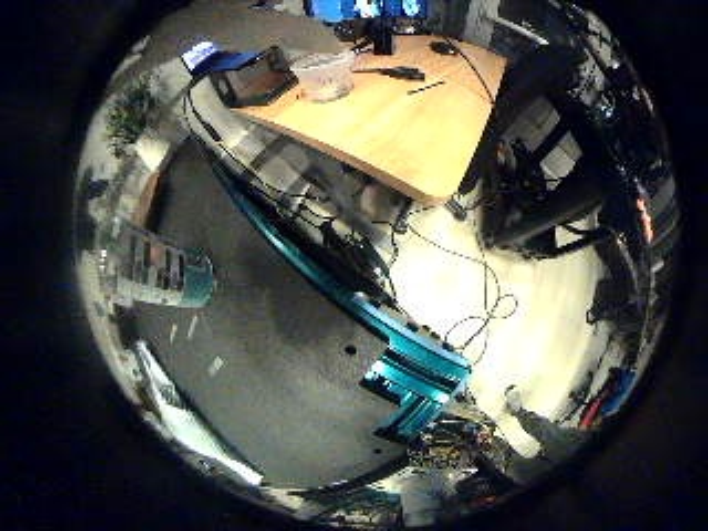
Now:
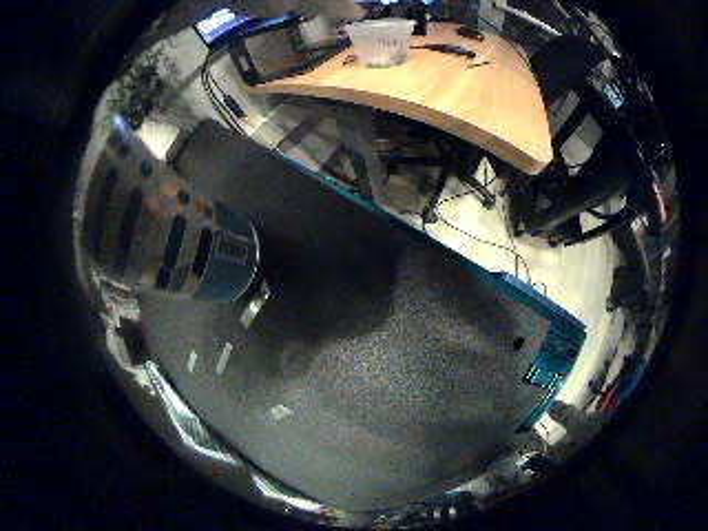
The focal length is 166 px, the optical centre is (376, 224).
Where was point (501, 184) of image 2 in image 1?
[474, 197]
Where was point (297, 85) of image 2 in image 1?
[257, 117]
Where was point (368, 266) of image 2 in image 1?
[262, 274]
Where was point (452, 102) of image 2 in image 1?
[363, 142]
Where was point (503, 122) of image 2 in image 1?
[407, 157]
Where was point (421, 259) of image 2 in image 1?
[288, 274]
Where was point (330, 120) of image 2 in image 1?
hidden
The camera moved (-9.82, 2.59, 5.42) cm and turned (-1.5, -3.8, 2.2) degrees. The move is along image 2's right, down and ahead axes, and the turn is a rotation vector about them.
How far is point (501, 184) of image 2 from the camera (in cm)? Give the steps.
In image 1: (474, 197)
Lens distortion: too large to triangulate
Depth by eye ≈ 95.0 cm
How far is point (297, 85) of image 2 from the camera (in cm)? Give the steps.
In image 1: (257, 117)
Lens distortion: too large to triangulate
Depth by eye ≈ 22.9 cm
